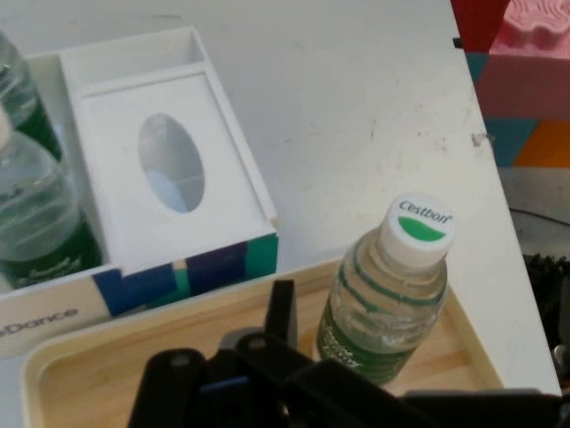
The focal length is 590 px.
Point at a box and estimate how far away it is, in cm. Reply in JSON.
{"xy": [176, 202], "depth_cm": 42.8}
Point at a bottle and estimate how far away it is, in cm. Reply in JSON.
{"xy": [387, 296], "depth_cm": 29.6}
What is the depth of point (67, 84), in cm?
43.1
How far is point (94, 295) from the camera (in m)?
0.372
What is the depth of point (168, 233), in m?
0.378
